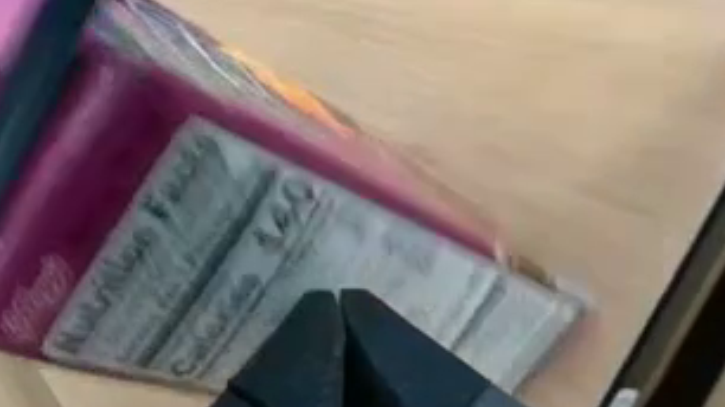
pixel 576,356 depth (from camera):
165 millimeters
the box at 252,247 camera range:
103 millimeters
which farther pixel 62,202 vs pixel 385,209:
Pixel 385,209
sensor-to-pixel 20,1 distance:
102 millimeters
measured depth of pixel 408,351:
85 millimeters
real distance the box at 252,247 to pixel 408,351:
28 millimeters
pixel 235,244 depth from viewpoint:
101 millimeters
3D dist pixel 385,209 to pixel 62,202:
50 millimeters
